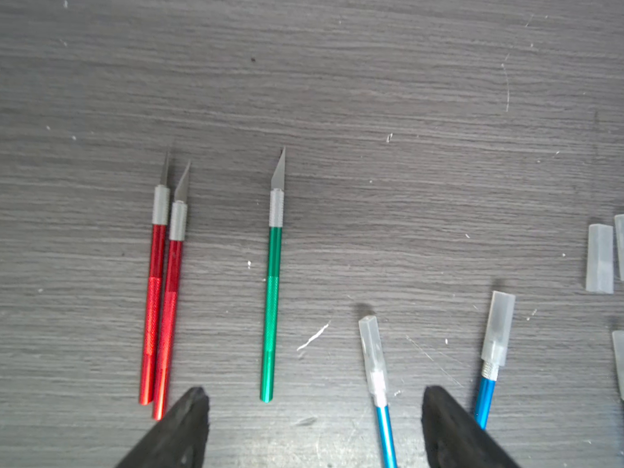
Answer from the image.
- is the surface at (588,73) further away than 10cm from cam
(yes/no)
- yes
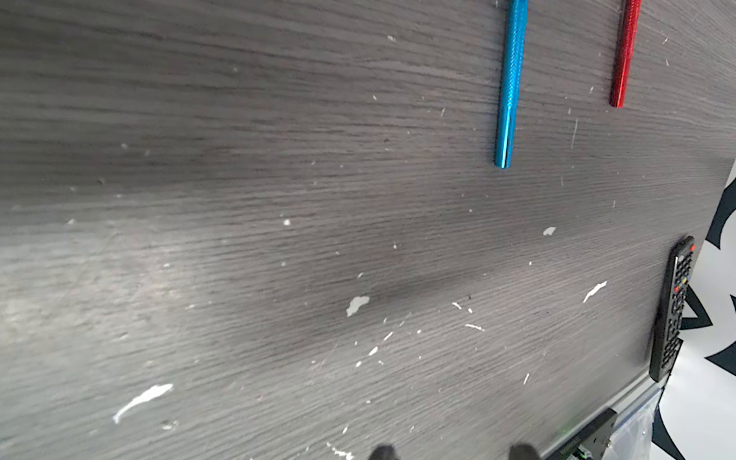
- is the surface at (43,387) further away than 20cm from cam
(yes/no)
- no
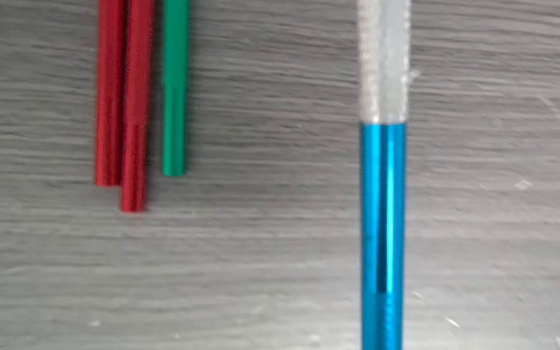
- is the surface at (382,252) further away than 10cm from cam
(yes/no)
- no
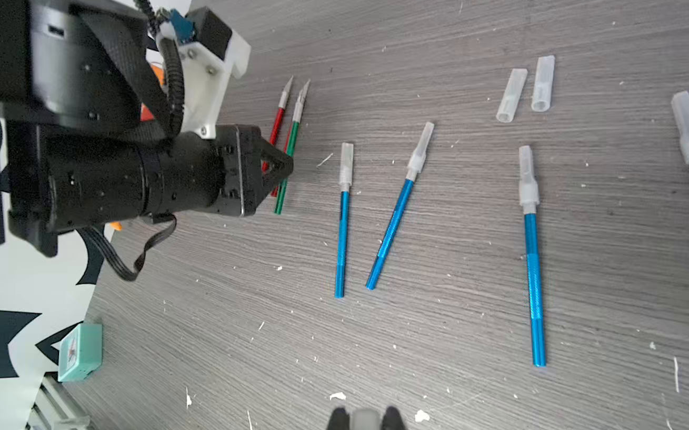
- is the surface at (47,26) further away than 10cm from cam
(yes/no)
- yes
